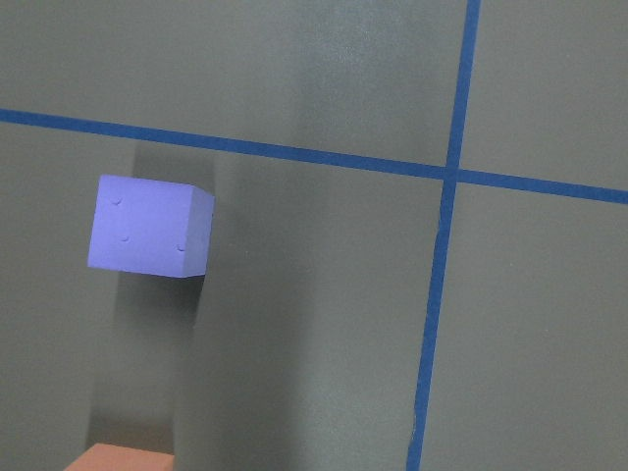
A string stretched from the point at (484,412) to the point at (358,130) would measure 9.3 inches.
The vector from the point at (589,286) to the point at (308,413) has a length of 9.2 inches.
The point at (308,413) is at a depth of 13.4 inches.
